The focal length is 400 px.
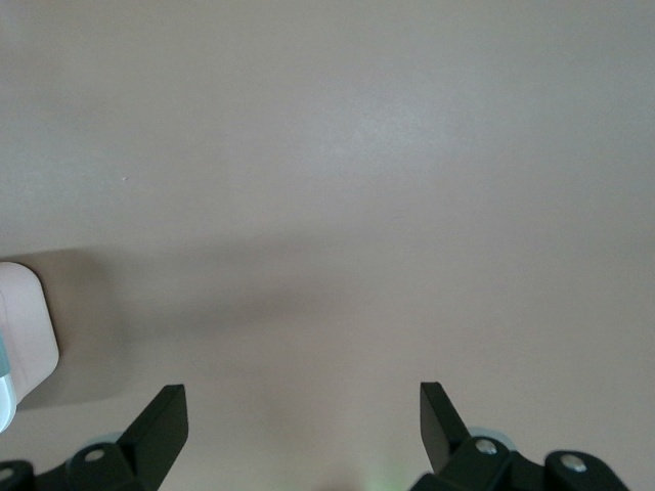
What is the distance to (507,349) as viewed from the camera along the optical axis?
653mm

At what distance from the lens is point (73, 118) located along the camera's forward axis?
1.913 ft

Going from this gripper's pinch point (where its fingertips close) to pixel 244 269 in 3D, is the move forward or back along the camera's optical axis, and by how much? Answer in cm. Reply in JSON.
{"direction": "forward", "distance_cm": 46.1}

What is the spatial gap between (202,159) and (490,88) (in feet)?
1.45

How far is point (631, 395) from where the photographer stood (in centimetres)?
67.0

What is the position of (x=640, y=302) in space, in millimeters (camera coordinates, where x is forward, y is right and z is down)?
(642, 508, 90)

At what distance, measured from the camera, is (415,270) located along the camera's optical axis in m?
0.63

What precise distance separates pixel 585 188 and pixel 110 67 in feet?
2.43

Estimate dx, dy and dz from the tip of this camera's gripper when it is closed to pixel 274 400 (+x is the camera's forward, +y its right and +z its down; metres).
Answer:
(0.500, -0.082, 0.198)

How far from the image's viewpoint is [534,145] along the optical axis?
598mm

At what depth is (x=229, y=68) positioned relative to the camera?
574mm

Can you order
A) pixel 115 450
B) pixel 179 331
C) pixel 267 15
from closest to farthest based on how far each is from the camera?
pixel 115 450, pixel 267 15, pixel 179 331

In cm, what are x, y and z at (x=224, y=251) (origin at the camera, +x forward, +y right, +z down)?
(61.9, -16.4, 0.6)

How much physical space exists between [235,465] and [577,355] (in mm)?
613

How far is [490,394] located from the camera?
2.188 feet

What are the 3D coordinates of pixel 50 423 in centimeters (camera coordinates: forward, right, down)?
(66.8, -47.5, 30.1)

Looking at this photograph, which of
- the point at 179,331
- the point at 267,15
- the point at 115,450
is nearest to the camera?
the point at 115,450

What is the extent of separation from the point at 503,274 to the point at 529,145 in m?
0.20

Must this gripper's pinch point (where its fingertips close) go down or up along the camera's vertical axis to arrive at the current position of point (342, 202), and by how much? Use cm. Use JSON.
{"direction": "up", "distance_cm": 12.9}

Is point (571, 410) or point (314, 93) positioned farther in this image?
point (571, 410)

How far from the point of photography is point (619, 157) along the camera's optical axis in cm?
60.2

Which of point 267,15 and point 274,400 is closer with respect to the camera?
point 267,15

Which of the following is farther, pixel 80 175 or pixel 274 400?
pixel 274 400

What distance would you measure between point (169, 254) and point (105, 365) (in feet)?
0.73

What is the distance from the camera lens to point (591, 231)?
62.1 cm

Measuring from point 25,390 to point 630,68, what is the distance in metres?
0.99

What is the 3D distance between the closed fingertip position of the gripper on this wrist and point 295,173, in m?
0.47
